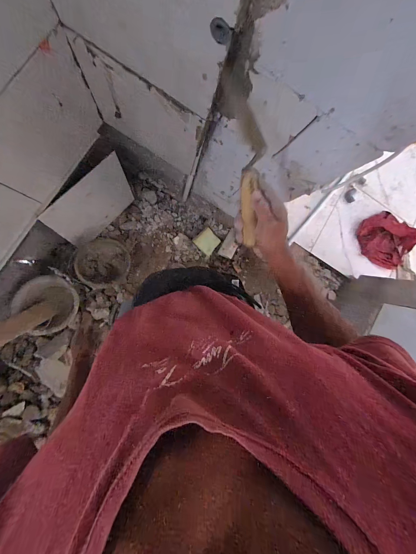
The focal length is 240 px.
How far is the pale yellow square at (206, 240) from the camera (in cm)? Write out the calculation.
Edge pixels: (195, 237), (211, 255)
Real size: about 14.5 cm
Size in pixels = sqrt((211 - 195)^2 + (255 - 237)^2) = 24 px
Distance from the camera = focal length * real size / size in pixels = 240 * 14.5 / 24 = 145.0 cm
